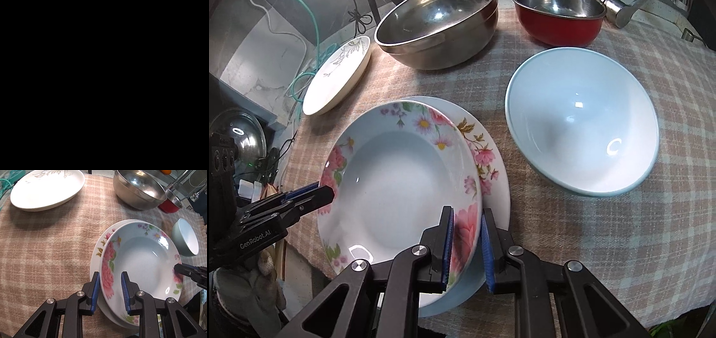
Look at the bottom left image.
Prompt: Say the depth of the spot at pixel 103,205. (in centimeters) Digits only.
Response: 20.2

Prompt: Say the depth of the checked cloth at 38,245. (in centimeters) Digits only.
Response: 14.4

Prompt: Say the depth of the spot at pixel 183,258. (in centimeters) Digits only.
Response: 23.7

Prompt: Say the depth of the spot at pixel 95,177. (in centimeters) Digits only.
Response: 23.8

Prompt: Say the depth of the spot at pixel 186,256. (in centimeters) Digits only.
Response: 19.2

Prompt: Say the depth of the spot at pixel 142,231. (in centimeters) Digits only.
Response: 16.7

